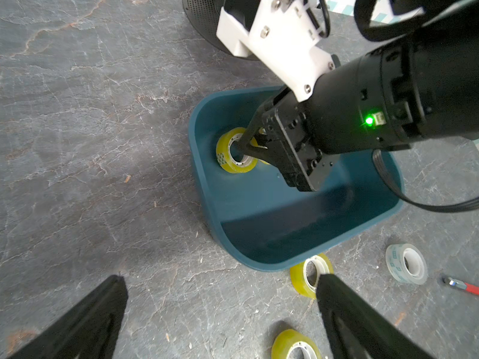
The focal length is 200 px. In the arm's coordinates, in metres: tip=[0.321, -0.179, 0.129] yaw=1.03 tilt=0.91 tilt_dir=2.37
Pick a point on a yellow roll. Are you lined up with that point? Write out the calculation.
Yellow roll: at (290, 340)
Spot straight below the gripper: (185, 276)
Offset right in the image: about 0.104 m
Offset up in the image: about -0.054 m
Image right, in the arm's axes = (cos(yaw), sin(yaw)) = (cos(1.03), sin(1.03)) = (0.515, 0.857)
Image up, in the arm's axes = (-sin(yaw), cos(yaw)) = (-0.857, 0.515)
Move = offset right * image right + offset up * image up = 0.104 * (0.515, 0.857) + (-0.054) * (-0.857, 0.515) = (0.100, 0.061) m
Goal = tip + move = (0.321, -0.179) + (0.100, 0.061) = (0.421, -0.118) m
Length of the move = sqrt(0.100^2 + 0.061^2) = 0.117 m
Lined up (within 0.02 m)? 0.117 >= 0.02, so no
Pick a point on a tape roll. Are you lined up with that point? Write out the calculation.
Tape roll: at (404, 258)
Spot straight below the gripper: (185, 276)
Offset right in the image: about 0.301 m
Offset up in the image: about 0.017 m
Image right, in the arm's axes = (cos(yaw), sin(yaw)) = (cos(1.03), sin(1.03)) = (0.515, 0.857)
Image up, in the arm's axes = (-sin(yaw), cos(yaw)) = (-0.857, 0.515)
Move = offset right * image right + offset up * image up = 0.301 * (0.515, 0.857) + 0.017 * (-0.857, 0.515) = (0.140, 0.267) m
Goal = tip + move = (0.321, -0.179) + (0.140, 0.267) = (0.461, 0.088) m
Length of the move = sqrt(0.140^2 + 0.267^2) = 0.301 m
Lined up (within 0.02 m)? 0.301 >= 0.02, so no
